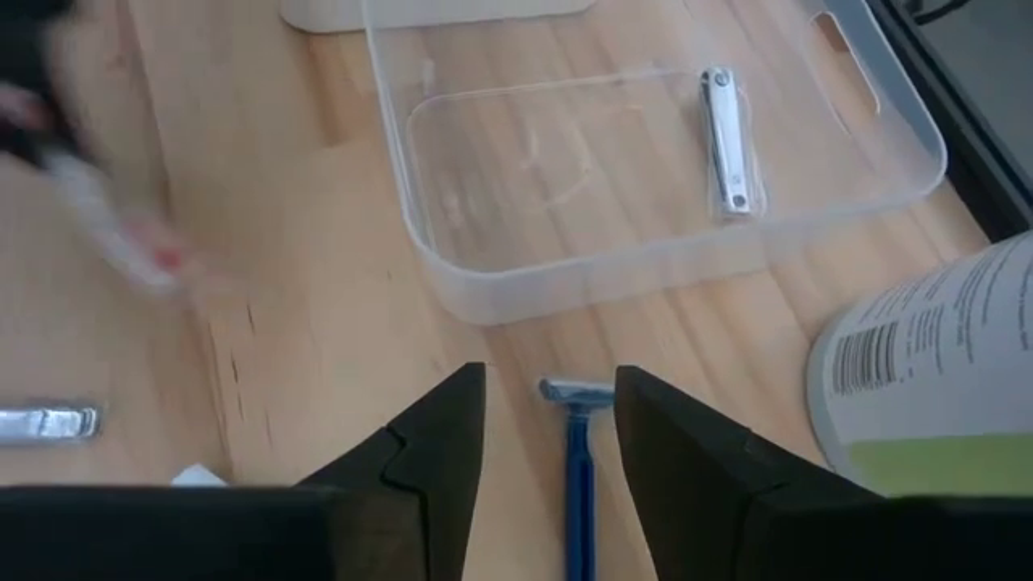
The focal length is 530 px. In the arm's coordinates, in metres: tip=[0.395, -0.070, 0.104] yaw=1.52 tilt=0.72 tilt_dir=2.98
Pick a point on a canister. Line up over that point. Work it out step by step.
Canister: pixel (936, 372)
Where the gripper would land: (511, 435)
Gap right in the image: about 0.128 m
Gap up in the image: about 0.014 m
Image right, in the arm's axes = (cos(yaw), sin(yaw)) = (cos(1.52), sin(1.52)) = (0.051, 0.999)
Image up, in the arm's axes = (-sin(yaw), cos(yaw)) = (-0.999, 0.051)
Move = gap right * image right + gap up * image up = 0.128 * (0.051, 0.999) + 0.014 * (-0.999, 0.051) = (-0.007, 0.129) m
Target = tip + move = (0.395, -0.070) + (-0.007, 0.129) = (0.388, 0.059) m
Length of the move = sqrt((-0.007)^2 + 0.129^2) = 0.129 m
Lined up already (within 0.02 m)? 0.129 >= 0.02, so no
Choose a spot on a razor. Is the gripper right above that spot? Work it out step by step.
Razor: pixel (577, 460)
Where the gripper would land: (511, 435)
Gap right in the image: about 0.026 m
Gap up in the image: about -0.011 m
Image right, in the arm's axes = (cos(yaw), sin(yaw)) = (cos(1.52), sin(1.52)) = (0.051, 0.999)
Image up, in the arm's axes = (-sin(yaw), cos(yaw)) = (-0.999, 0.051)
Move = gap right * image right + gap up * image up = 0.026 * (0.051, 0.999) + (-0.011) * (-0.999, 0.051) = (0.012, 0.025) m
Target = tip + move = (0.395, -0.070) + (0.012, 0.025) = (0.407, -0.045) m
Length of the move = sqrt(0.012^2 + 0.025^2) = 0.028 m
Lined up (within 0.02 m)? 0.028 >= 0.02, so no
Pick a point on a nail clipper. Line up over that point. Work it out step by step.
Nail clipper: pixel (722, 139)
Where the gripper would land: (511, 435)
Gap right in the image: about 0.106 m
Gap up in the image: about 0.145 m
Image right, in the arm's axes = (cos(yaw), sin(yaw)) = (cos(1.52), sin(1.52)) = (0.051, 0.999)
Image up, in the arm's axes = (-sin(yaw), cos(yaw)) = (-0.999, 0.051)
Move = gap right * image right + gap up * image up = 0.106 * (0.051, 0.999) + 0.145 * (-0.999, 0.051) = (-0.139, 0.113) m
Target = tip + move = (0.395, -0.070) + (-0.139, 0.113) = (0.256, 0.043) m
Length of the move = sqrt((-0.139)^2 + 0.113^2) = 0.179 m
Lined up already (within 0.02 m)? 0.179 >= 0.02, so no
